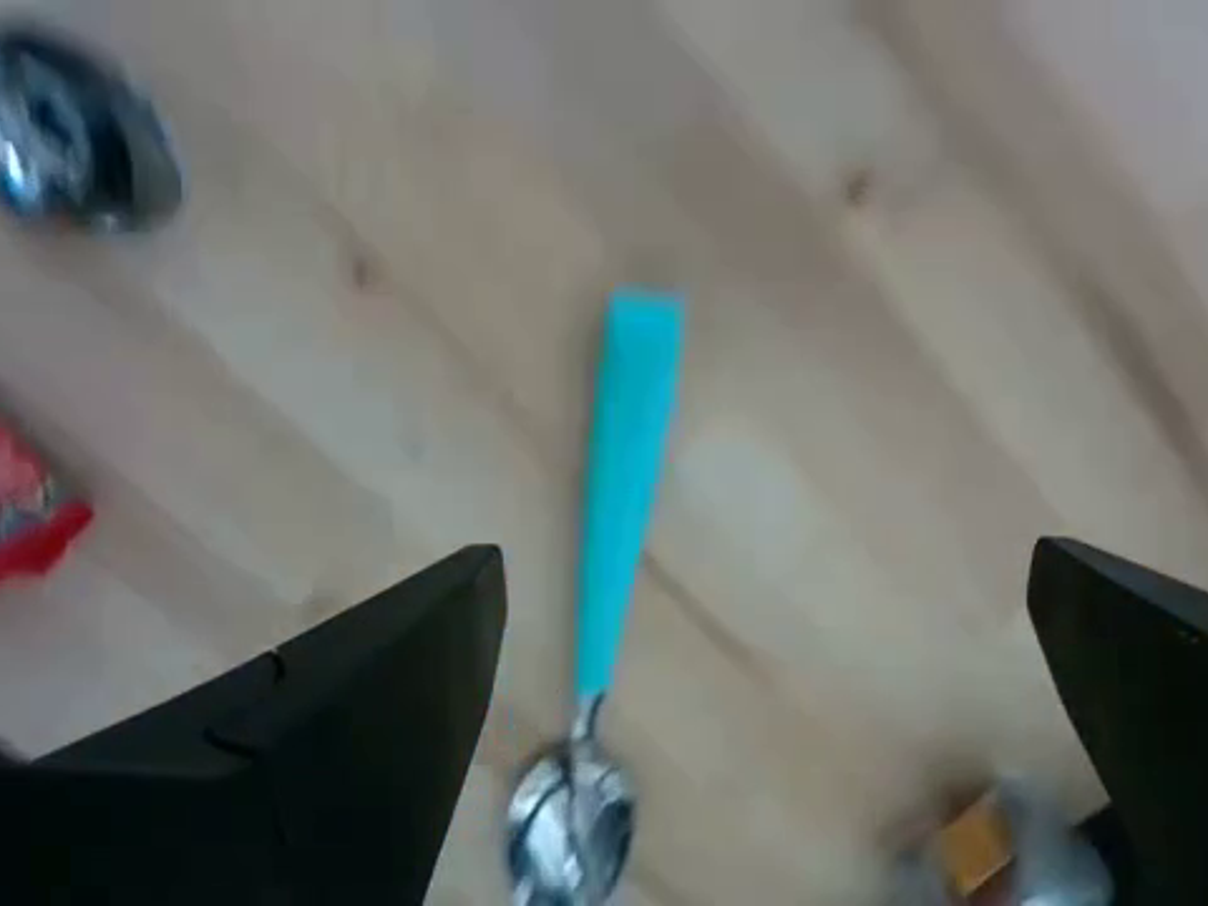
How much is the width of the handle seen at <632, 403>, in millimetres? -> 17 mm.
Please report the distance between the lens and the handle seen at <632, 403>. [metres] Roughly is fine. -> 0.20 m.
